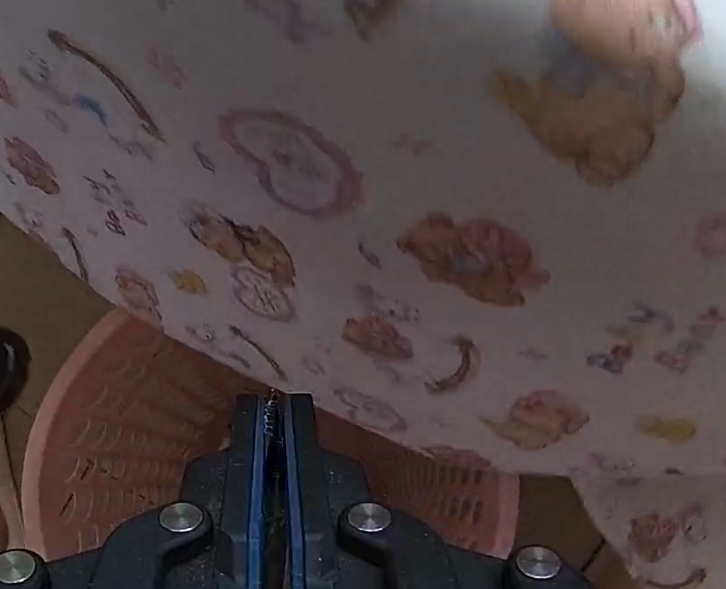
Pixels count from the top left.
Less than 2 inches between the lens and point <410, 6>?
No
So how far away from us is point <10, 476> in this picture? Reply in plain English.
The z-distance from the camera to point <10, 476> is 15.7 inches.
Which of the two, point <366, 278> or point <629, 299>, is further from the camera? Reply in plain English.
Between point <366, 278> and point <629, 299>, the more distant from the lens is point <366, 278>.
